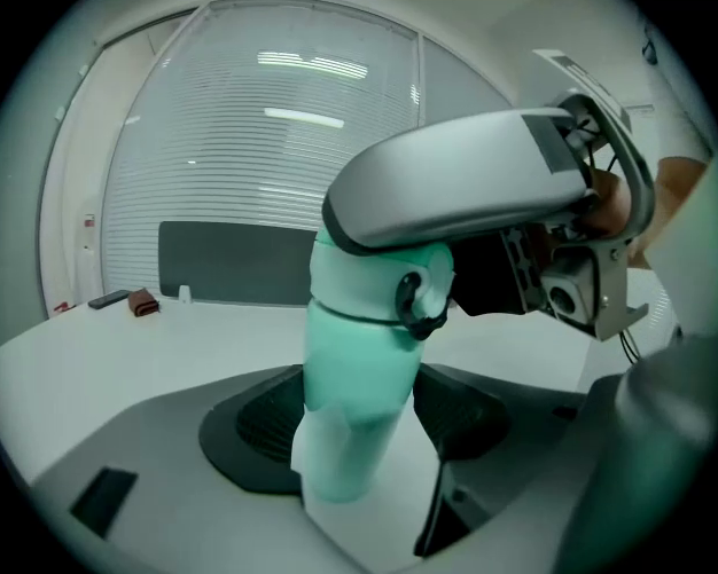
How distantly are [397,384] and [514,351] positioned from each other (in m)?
0.569

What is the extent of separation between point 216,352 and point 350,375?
0.358m

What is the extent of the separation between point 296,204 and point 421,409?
590mm

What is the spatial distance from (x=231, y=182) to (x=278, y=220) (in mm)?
204

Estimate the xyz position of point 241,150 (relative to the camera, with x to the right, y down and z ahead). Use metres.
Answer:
(-0.380, -0.438, 0.404)

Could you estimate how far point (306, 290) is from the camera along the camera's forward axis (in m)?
0.560

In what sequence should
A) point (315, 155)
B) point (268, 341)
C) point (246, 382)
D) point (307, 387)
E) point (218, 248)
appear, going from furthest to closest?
1. point (315, 155)
2. point (218, 248)
3. point (268, 341)
4. point (307, 387)
5. point (246, 382)

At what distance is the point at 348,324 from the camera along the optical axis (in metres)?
0.062

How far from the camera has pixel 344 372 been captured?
0.067 meters

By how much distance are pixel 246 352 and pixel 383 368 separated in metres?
0.345

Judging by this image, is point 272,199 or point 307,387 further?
point 272,199

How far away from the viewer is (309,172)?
49.4 cm

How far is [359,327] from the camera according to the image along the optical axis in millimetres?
61

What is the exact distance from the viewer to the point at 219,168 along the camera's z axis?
0.396 metres

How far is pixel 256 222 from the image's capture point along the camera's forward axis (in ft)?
1.573

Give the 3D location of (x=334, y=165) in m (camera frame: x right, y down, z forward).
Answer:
(-0.084, -0.414, 0.512)

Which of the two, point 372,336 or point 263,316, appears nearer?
point 372,336

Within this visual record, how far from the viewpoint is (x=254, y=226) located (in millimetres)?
455

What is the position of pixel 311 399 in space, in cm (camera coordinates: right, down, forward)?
(-2.5, 6.0, 8.1)

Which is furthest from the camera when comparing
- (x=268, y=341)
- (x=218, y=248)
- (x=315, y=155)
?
(x=315, y=155)

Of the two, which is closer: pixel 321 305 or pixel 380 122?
pixel 321 305

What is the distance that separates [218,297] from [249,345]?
0.909ft

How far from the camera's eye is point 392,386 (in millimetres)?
70
